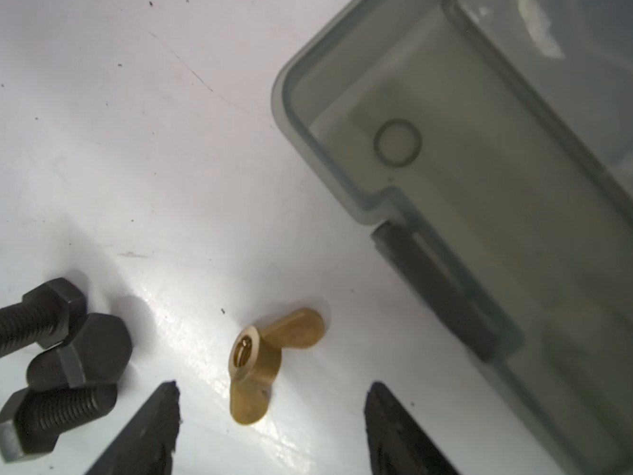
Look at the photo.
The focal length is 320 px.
end effector line-up move for the organiser box at <540, 270>: 8.6cm right, then 3.0cm up.
